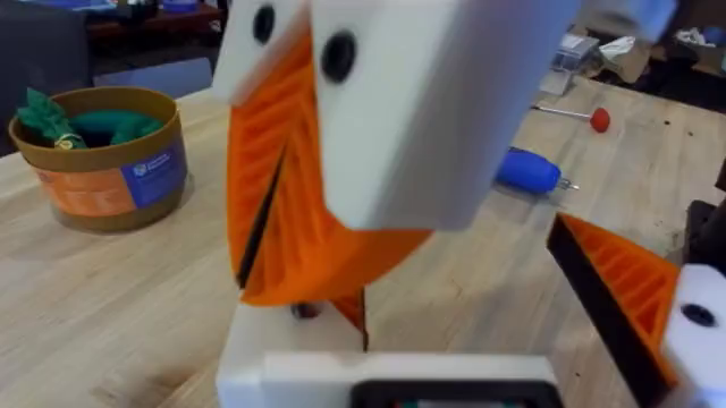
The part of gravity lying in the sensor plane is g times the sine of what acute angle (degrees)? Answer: About 53°.
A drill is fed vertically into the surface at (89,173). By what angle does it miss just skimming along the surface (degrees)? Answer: About 4°.
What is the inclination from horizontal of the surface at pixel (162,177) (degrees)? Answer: About 84°.
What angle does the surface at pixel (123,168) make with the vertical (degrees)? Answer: About 4°.
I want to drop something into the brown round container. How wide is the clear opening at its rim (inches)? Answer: About 5 in.
